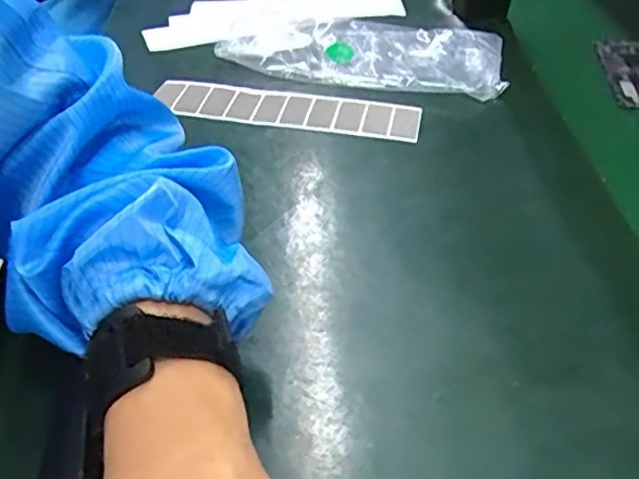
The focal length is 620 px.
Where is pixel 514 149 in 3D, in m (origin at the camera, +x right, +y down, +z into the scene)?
(0.151, -0.070, 0.478)

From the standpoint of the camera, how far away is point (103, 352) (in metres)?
0.23

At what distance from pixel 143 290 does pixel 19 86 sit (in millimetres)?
115

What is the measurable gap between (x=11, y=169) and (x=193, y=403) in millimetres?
162

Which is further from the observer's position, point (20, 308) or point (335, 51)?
point (335, 51)

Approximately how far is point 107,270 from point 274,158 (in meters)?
0.20

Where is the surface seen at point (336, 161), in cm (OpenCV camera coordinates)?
(1.3, -5.7, 44.9)

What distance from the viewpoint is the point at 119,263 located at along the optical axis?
0.843 ft

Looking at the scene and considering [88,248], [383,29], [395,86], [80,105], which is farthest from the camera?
[383,29]

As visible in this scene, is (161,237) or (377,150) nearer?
(161,237)

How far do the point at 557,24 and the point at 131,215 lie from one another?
562 millimetres

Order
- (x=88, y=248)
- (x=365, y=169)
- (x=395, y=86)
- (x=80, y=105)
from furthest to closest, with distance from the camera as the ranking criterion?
(x=395, y=86)
(x=365, y=169)
(x=80, y=105)
(x=88, y=248)

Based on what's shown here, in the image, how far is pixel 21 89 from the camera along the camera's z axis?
28.1 centimetres

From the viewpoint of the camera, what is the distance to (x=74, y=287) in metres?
0.26

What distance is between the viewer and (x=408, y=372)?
1.073 feet

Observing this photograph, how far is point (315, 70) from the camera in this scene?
1.744ft

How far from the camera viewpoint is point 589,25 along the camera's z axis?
60.8 centimetres

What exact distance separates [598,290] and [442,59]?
264 mm

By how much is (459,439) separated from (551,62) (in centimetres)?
49.4

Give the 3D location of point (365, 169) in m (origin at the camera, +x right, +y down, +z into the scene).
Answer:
(0.033, -0.051, 0.447)

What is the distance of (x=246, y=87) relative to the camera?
20.20 inches

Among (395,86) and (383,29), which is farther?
(383,29)

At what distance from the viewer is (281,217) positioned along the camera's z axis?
0.40 m
